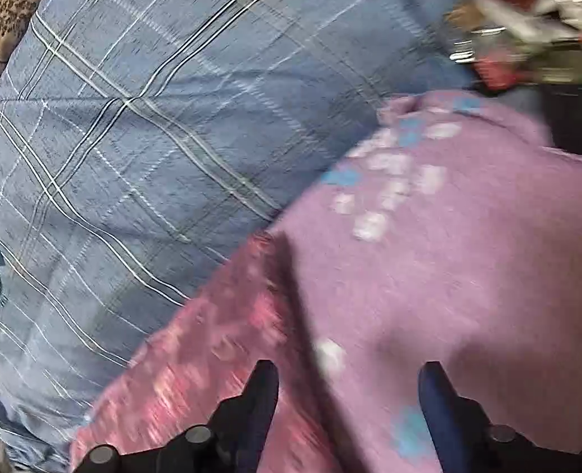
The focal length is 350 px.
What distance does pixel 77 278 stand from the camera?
0.370 m

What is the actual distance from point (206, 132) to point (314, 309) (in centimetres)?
18.6

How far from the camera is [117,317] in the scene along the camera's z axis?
388mm

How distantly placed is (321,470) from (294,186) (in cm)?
24.0

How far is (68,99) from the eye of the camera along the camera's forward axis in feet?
0.955

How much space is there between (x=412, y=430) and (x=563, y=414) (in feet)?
0.231

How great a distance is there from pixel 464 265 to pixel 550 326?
0.183 ft

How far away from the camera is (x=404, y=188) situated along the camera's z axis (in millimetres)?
223

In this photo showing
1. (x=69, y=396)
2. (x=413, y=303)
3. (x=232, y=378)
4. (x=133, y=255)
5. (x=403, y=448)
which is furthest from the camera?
(x=69, y=396)

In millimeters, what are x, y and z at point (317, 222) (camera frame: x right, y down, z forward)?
(21, -11, 277)

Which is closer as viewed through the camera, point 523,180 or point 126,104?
point 523,180

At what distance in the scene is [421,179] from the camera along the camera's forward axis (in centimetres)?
21.5

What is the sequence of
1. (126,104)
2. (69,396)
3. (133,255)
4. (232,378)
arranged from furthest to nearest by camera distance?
(69,396) → (133,255) → (126,104) → (232,378)

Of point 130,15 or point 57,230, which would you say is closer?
point 130,15

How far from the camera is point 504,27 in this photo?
200 millimetres

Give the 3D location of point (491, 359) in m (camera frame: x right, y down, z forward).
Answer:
(0.085, 0.052, 0.123)

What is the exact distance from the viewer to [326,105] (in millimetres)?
287

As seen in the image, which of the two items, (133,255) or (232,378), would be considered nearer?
(232,378)

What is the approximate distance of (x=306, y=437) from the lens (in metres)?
0.159

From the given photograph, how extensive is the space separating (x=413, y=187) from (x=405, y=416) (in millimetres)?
144

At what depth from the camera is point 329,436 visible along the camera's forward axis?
0.163 meters

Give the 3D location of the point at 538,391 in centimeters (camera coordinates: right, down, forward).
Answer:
(9.7, 6.0, 10.0)

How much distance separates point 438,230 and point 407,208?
0.033m
